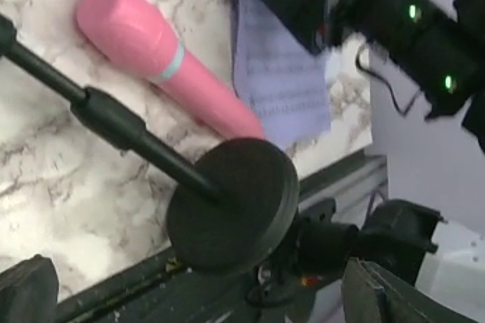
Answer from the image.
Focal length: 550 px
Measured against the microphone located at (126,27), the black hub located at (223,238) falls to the right in the image.
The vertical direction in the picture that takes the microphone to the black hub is down.
